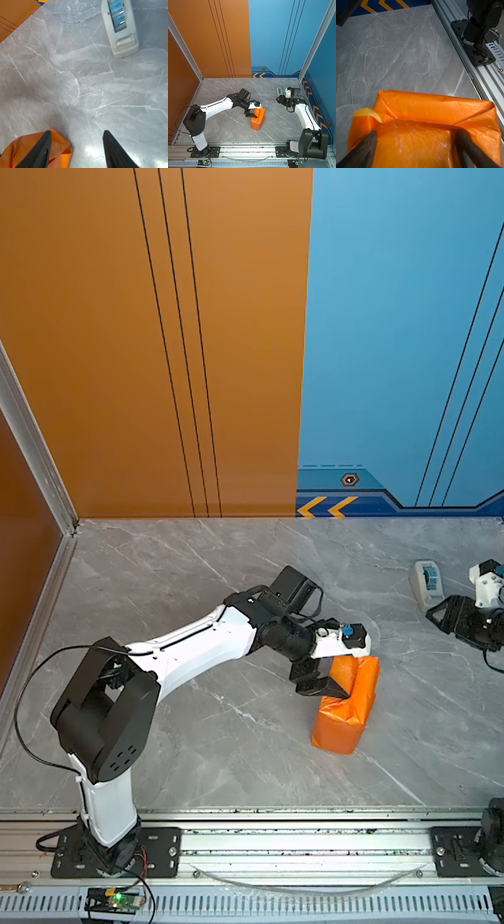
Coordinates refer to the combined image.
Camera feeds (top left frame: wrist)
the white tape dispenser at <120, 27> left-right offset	3.4 in right
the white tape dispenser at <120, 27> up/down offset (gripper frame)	3.7 in up
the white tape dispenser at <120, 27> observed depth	7.5 in
